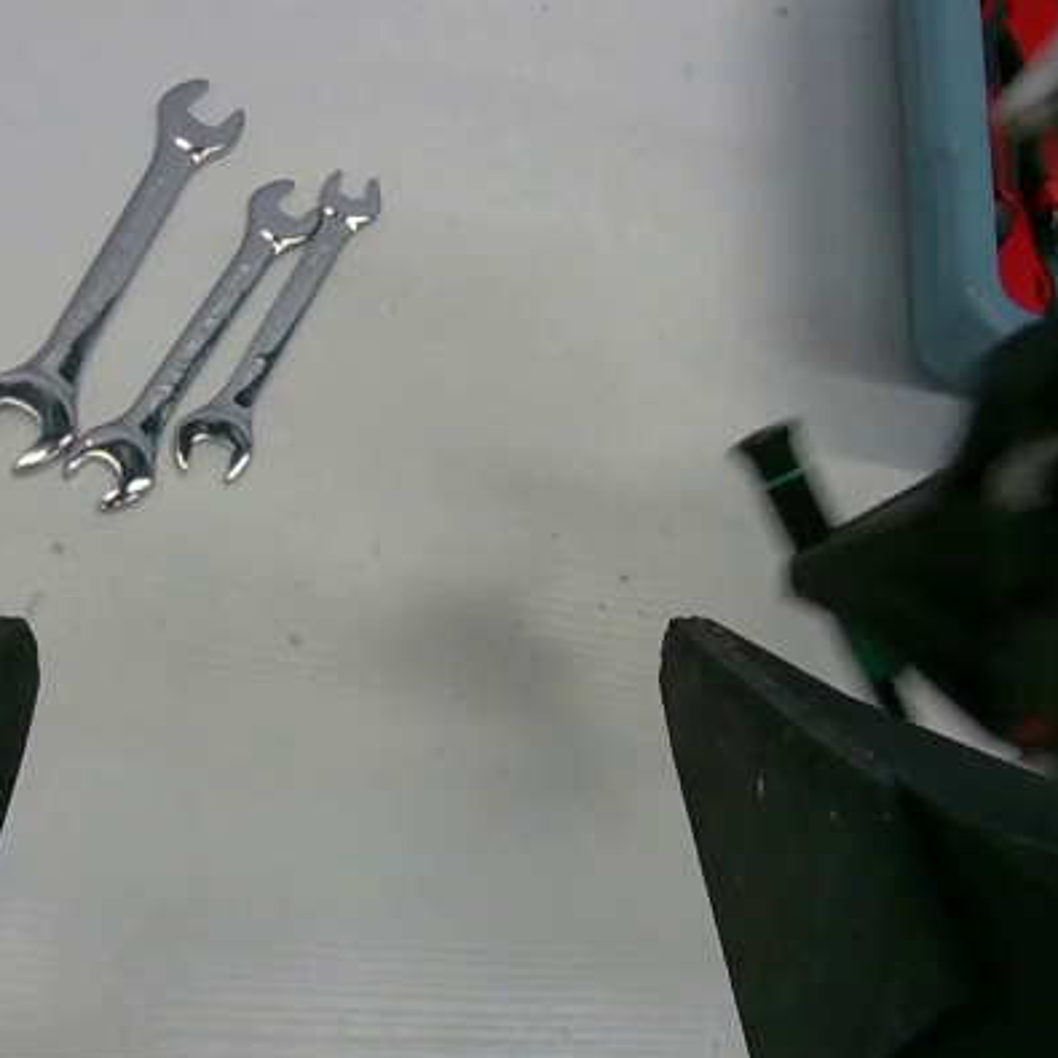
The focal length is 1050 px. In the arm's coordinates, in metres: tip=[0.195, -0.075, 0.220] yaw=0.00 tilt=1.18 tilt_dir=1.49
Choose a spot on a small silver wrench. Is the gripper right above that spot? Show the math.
Small silver wrench: at (223, 419)
Where the gripper would land: (254, 755)
Error right in the picture ≈ -0.015 m
Error up in the picture ≈ 0.125 m
Picture right, in the arm's axes = (cos(yaw), sin(yaw)) = (cos(0.00), sin(0.00)) = (1.000, 0.000)
Picture up, in the arm's axes = (-sin(yaw), cos(yaw)) = (0.000, 1.000)
Move = error right × picture right + error up × picture up = -0.015 × (1.000, 0.000) + 0.125 × (0.000, 1.000) = (-0.015, 0.125) m
Goal = tip + move = (0.195, -0.075) + (-0.015, 0.125) = (0.180, 0.050) m
Distance to move = √((-0.015)² + 0.125²) = 0.126 m
Lined up (within 0.02 m)? 0.126 ≥ 0.02, so no
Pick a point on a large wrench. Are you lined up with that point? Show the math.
Large wrench: at (127, 443)
Where the gripper would land: (254, 755)
Error right in the picture ≈ -0.051 m
Error up in the picture ≈ 0.112 m
Picture right, in the arm's axes = (cos(yaw), sin(yaw)) = (cos(0.00), sin(0.00)) = (1.000, 0.000)
Picture up, in the arm's axes = (-sin(yaw), cos(yaw)) = (0.000, 1.000)
Move = error right × picture right + error up × picture up = -0.051 × (1.000, 0.000) + 0.112 × (0.000, 1.000) = (-0.051, 0.112) m
Goal = tip + move = (0.195, -0.075) + (-0.051, 0.112) = (0.144, 0.037) m
Distance to move = √((-0.051)² + 0.112²) = 0.123 m
Lined up (within 0.02 m)? 0.123 ≥ 0.02, so no
